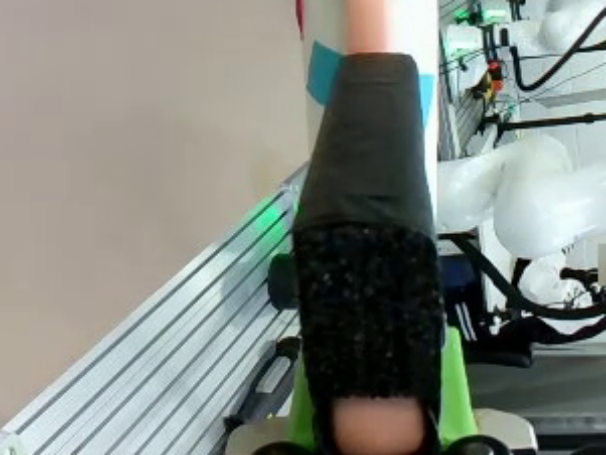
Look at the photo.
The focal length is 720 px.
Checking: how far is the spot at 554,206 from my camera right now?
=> Roughly 94.9 centimeters.
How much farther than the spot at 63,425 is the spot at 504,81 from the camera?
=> 184.0 centimeters, approximately.
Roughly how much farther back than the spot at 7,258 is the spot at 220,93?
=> Just about 22.4 centimeters.
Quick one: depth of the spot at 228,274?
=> 89.7 centimeters from the camera.
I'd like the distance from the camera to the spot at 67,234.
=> Roughly 44.9 centimeters from the viewpoint.
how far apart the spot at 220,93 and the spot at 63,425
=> About 33.1 centimeters.
